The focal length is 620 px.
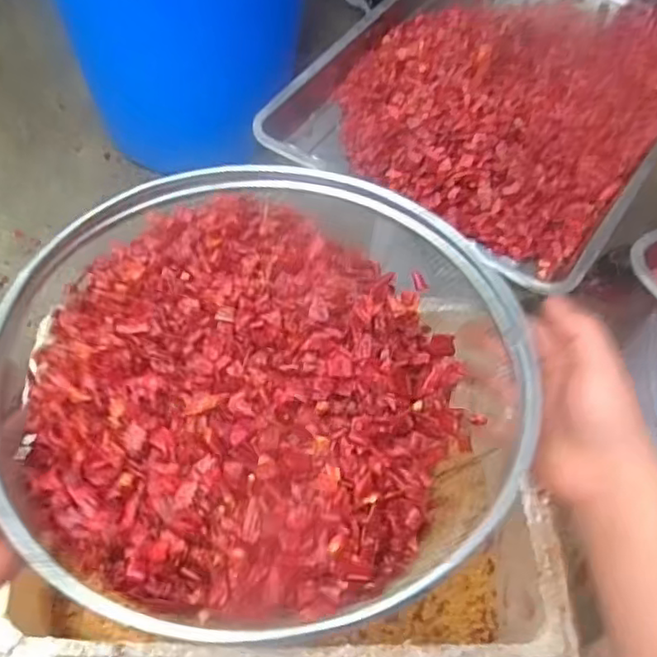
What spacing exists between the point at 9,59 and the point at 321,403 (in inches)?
55.63

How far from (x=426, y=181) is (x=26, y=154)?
2.960 feet

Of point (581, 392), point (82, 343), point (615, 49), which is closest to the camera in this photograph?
point (581, 392)

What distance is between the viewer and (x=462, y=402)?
0.494 m

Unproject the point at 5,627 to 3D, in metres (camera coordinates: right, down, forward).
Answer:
(-0.321, 0.297, 0.557)

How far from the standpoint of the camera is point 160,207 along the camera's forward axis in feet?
1.845

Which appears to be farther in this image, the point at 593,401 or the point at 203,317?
the point at 203,317

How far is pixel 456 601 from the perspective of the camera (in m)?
0.718

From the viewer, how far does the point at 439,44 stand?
0.809 m

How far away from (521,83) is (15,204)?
94.0 centimetres

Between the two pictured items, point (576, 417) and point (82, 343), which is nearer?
point (576, 417)

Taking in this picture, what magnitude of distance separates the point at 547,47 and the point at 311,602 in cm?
74.6

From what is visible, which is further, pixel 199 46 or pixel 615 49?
pixel 199 46

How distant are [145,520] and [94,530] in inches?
1.34

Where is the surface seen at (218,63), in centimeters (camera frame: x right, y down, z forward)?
(-20.6, -47.5, 118.5)

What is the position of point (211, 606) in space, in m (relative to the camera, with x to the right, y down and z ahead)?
(-0.070, 0.167, 0.353)

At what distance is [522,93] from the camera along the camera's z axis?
0.783 meters

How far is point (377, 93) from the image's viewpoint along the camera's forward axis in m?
0.805

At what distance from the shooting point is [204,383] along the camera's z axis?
17.70 inches

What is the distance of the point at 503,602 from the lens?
2.339ft

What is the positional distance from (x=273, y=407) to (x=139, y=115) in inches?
37.67

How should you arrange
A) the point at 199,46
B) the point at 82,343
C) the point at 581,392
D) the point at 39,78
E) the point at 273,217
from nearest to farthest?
the point at 581,392
the point at 82,343
the point at 273,217
the point at 199,46
the point at 39,78

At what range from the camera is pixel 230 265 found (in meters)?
0.513
